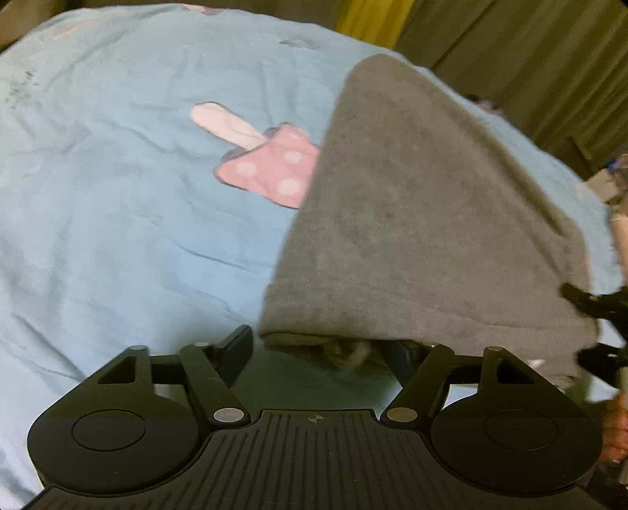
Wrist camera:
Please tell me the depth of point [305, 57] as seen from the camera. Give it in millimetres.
Approximately 322 millimeters
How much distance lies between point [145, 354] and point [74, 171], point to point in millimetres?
Approximately 187 millimeters
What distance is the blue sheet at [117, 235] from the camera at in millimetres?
Approximately 160 millimeters
